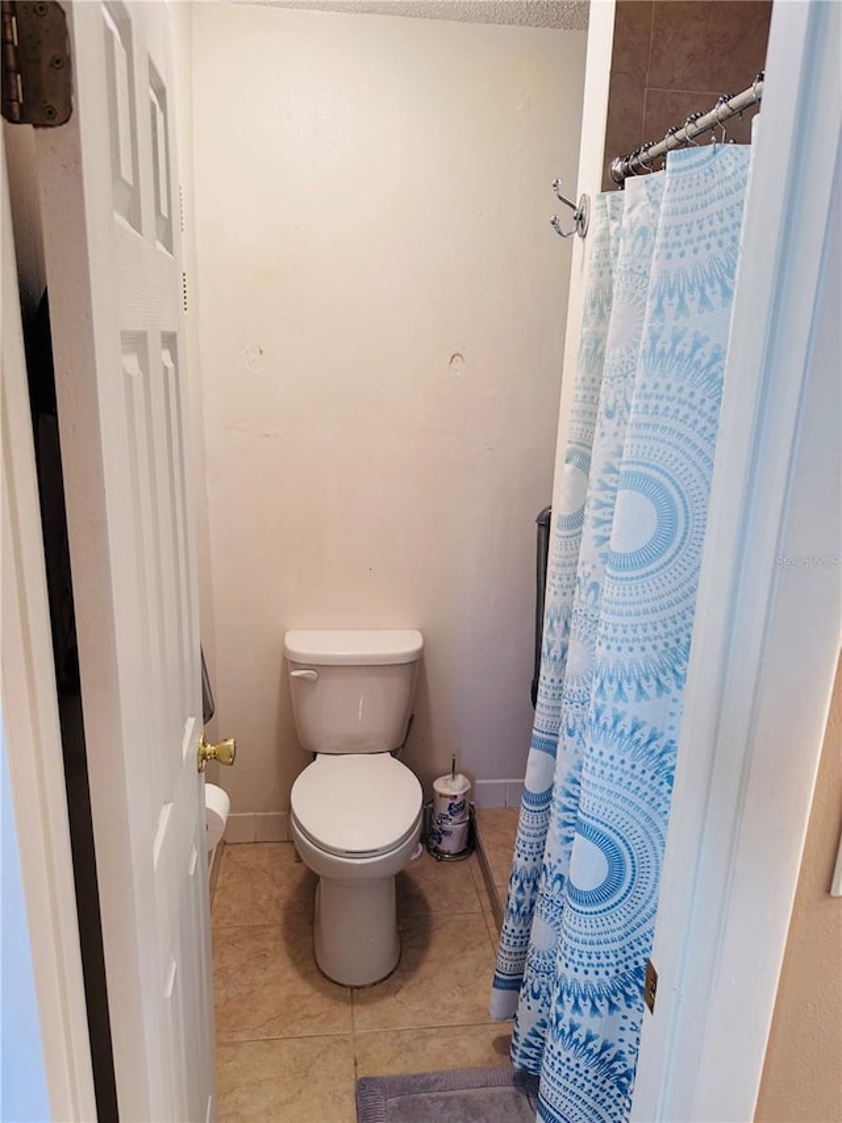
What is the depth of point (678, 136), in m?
1.230
